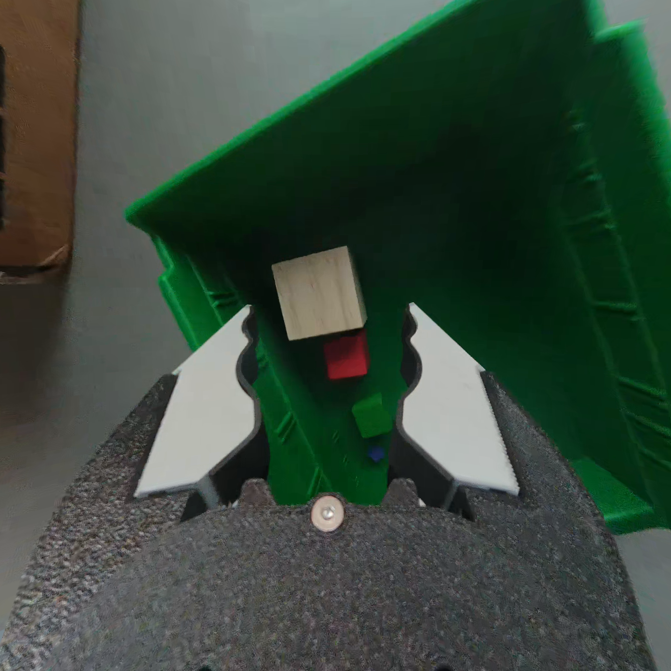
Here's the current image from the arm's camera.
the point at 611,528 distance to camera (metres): 0.183
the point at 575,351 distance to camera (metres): 0.186
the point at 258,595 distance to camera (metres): 0.043
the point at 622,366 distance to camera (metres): 0.156
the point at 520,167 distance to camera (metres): 0.169
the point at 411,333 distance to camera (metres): 0.123
